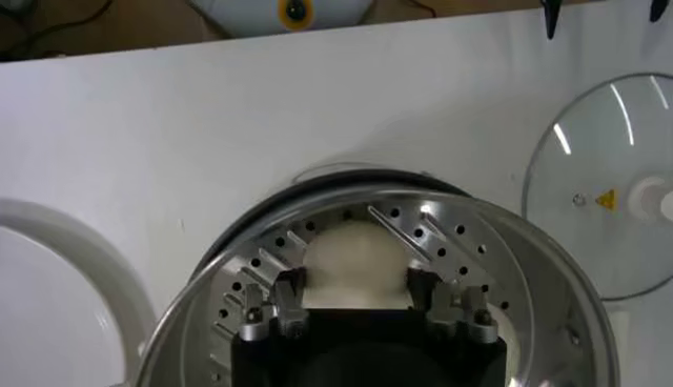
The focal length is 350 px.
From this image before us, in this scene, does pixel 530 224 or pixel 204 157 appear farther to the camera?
pixel 204 157

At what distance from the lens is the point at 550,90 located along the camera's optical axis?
0.42m

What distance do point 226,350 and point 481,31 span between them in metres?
0.41

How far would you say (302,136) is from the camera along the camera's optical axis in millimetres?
389

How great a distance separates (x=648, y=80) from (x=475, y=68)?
0.23 meters

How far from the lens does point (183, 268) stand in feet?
1.30

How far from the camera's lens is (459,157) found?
1.365 feet

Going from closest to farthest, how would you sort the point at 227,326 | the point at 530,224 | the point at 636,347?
1. the point at 530,224
2. the point at 227,326
3. the point at 636,347

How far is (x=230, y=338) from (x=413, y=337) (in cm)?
16.5

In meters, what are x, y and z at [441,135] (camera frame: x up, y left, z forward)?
(0.073, -0.118, 0.409)

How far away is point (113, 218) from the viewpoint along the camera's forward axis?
37.7cm

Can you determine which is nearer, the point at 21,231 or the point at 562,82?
the point at 21,231

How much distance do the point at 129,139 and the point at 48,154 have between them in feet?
0.27

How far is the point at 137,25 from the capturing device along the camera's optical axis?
0.99 metres

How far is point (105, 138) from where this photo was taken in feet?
1.19

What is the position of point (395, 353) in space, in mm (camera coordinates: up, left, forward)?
(-60, -21, 133)

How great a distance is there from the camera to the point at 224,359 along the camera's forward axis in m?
0.26

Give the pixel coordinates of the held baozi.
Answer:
(360, 256)
